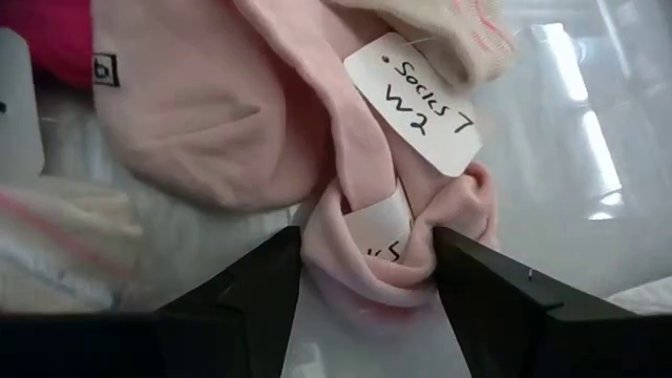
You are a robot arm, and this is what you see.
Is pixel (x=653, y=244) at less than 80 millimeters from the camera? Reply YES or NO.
NO.

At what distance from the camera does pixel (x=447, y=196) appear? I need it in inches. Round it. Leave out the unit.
4

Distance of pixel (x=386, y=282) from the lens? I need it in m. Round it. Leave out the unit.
0.10

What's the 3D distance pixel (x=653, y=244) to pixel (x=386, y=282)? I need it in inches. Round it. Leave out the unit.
7

